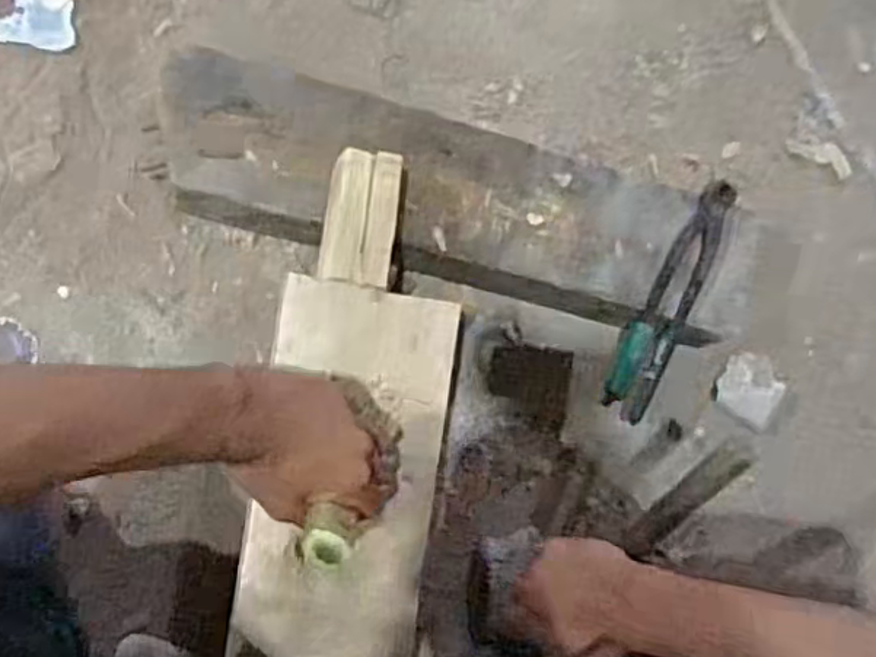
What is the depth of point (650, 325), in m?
0.73
